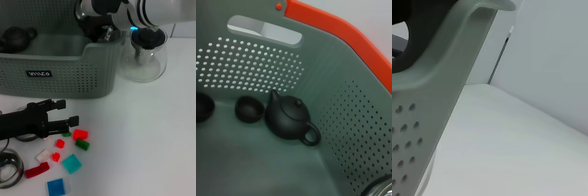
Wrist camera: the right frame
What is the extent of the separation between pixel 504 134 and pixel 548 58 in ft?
0.75

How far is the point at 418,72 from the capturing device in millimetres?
224

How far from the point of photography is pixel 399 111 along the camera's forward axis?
0.766 ft

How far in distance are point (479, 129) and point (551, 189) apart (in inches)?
5.05

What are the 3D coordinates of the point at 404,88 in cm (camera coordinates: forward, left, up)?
(21.1, 3.2, 0.4)

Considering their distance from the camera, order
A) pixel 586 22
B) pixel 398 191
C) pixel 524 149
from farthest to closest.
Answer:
pixel 586 22
pixel 524 149
pixel 398 191

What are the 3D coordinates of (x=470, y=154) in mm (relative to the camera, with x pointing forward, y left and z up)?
(599, 21, -60)

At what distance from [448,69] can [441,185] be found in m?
0.27

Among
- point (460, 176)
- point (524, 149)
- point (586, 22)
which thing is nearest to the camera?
point (460, 176)

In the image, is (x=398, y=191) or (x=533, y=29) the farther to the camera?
(x=533, y=29)

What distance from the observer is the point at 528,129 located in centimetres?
77.1

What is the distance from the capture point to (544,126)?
2.676 feet

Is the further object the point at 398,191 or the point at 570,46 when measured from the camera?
the point at 570,46

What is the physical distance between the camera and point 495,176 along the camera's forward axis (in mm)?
573

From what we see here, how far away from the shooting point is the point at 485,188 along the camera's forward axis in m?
0.54

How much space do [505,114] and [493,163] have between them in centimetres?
19.5

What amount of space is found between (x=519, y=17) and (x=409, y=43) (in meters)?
0.60

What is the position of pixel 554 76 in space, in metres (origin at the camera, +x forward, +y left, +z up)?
(0.891, -0.101, 0.034)

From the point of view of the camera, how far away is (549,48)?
35.13 inches

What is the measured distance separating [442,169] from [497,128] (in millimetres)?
194

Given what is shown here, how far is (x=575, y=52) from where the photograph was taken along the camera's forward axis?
0.88 metres

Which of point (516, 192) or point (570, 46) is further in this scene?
point (570, 46)

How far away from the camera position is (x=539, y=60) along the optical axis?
90.0 centimetres
